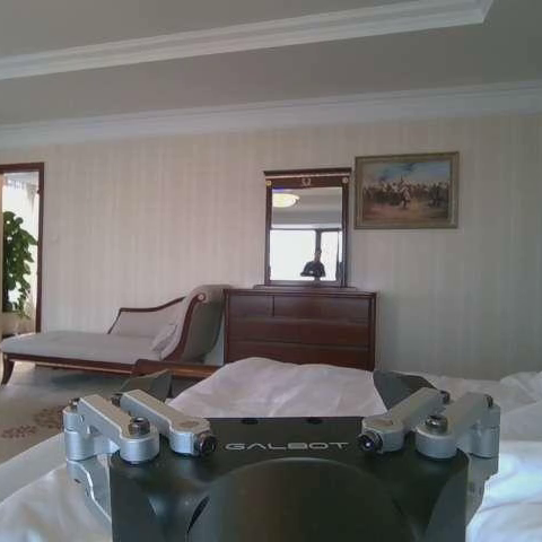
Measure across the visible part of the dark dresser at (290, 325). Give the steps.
True size ≈ 111.4 cm
Endpoints: (225, 323), (375, 329)
Size in pixels = √((375 − 225)² + (329 − 323)²) = 150 px
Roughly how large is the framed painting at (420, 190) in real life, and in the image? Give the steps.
True size ≈ 75.7 cm
Endpoints: (356, 190), (456, 190)
Size in pixels = 456 − 356 = 100 px
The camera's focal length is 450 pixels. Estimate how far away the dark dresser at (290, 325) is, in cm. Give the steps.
Distance = focal length × true size ÷ size in pixels = 450 × 111.4 ÷ 150 = 334.2 cm
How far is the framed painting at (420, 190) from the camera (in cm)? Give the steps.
Distance = focal length × true size ÷ size in pixels = 450 × 75.7 ÷ 100 = 340.6 cm
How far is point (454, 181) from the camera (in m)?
3.415
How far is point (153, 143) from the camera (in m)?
4.060
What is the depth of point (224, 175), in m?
3.893
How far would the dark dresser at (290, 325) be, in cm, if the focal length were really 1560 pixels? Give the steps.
Distance = focal length × true size ÷ size in pixels = 1560 × 111.4 ÷ 150 = 1158.6 cm
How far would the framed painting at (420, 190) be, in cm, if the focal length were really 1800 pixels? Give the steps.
Distance = focal length × true size ÷ size in pixels = 1800 × 75.7 ÷ 100 = 1362.6 cm
